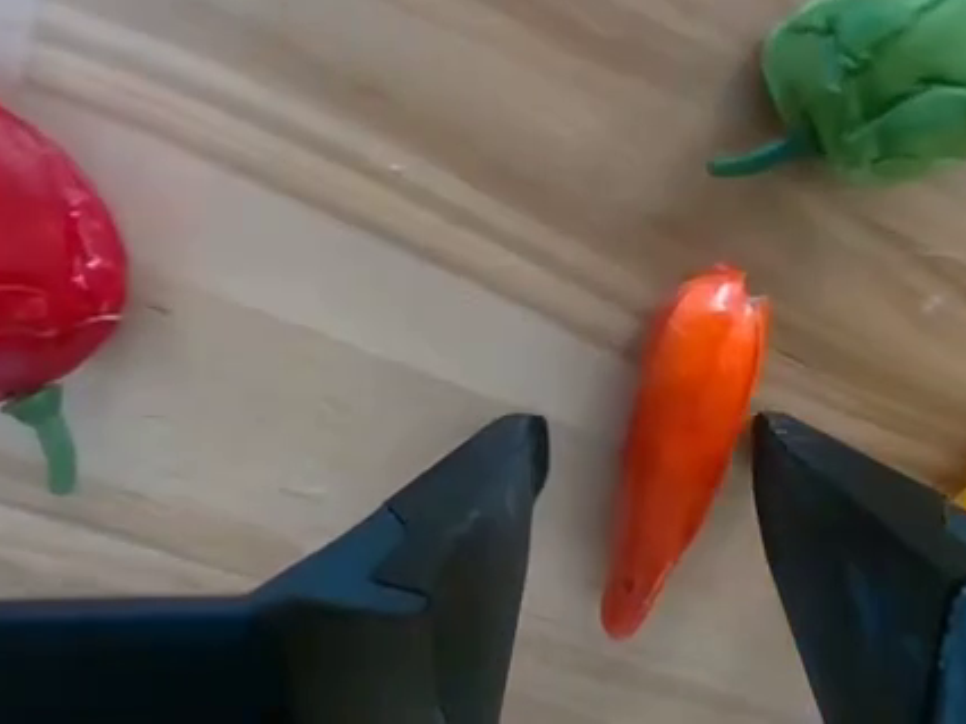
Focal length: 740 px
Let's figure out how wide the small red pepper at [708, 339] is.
0.014 metres
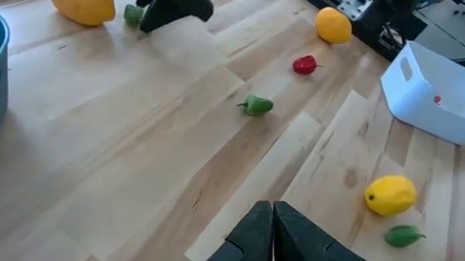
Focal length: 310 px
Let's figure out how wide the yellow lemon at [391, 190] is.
0.059 metres
